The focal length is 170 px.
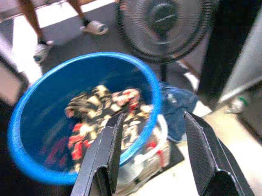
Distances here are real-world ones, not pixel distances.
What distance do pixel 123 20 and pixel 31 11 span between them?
3.175ft

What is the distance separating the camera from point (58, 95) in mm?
449

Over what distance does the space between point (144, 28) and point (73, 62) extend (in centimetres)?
29.9

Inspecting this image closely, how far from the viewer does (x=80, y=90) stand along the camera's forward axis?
1.628 feet

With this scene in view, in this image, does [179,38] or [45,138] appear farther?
[179,38]

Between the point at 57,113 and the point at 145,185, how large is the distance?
20.50 inches

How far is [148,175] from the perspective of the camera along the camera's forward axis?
65.4 centimetres

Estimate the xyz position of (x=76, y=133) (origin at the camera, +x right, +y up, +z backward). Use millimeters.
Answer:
(-172, -106, -520)

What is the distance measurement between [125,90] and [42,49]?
3.877 ft

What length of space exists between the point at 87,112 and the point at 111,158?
0.456 meters

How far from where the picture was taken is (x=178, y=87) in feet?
3.161

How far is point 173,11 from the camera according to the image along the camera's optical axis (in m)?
0.571

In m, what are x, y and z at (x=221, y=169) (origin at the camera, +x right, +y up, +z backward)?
(0.035, -0.028, -0.066)

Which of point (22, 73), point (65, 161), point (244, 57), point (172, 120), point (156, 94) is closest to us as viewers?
point (156, 94)

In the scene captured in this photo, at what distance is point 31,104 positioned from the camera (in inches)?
14.76

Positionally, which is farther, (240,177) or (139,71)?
(139,71)

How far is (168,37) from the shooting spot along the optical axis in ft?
2.080

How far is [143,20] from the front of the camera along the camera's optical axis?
584mm

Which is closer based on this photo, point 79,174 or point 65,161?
point 79,174

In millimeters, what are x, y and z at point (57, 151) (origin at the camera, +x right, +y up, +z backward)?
(-190, -133, -430)

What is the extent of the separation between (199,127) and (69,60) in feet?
1.370

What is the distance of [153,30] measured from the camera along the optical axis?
0.608 m

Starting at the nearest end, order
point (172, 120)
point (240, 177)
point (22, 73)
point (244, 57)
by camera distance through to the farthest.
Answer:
point (240, 177) → point (244, 57) → point (172, 120) → point (22, 73)
